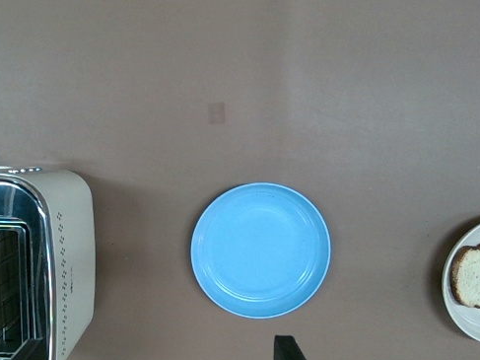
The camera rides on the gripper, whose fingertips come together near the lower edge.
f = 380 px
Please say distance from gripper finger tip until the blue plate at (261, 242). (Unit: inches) Something like 16.3 inches.
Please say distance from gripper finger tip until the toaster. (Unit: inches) Something like 10.5 inches.
